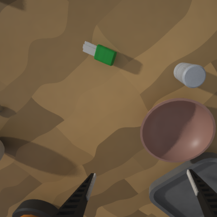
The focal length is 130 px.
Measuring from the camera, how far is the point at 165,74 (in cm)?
15.6

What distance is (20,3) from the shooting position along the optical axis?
0.577ft

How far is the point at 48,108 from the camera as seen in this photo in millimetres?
222

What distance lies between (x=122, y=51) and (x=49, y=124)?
0.524ft

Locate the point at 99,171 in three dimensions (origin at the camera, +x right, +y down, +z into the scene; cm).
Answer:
(-1.3, 11.3, 24.9)

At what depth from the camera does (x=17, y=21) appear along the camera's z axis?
0.185m

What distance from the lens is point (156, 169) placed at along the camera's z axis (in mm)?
217

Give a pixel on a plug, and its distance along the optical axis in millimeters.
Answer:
[100,53], 156 millimeters

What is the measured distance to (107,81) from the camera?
18.2cm

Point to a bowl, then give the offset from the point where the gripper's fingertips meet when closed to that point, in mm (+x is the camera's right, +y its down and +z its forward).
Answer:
(177, 130), offset (66, -38, 37)

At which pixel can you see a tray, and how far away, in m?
(183,193), 0.219 m

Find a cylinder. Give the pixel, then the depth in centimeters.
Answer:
(189,74), 10.8 centimeters

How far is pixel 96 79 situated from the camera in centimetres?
18.5

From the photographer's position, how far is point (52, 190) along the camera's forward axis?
0.974 feet

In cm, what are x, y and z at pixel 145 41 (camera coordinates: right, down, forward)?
(4.5, -8.0, 15.0)

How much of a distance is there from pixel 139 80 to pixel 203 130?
0.112 meters

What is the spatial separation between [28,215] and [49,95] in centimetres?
25.6

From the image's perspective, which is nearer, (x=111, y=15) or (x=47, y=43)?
(x=111, y=15)

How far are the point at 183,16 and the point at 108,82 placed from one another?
4.62 inches
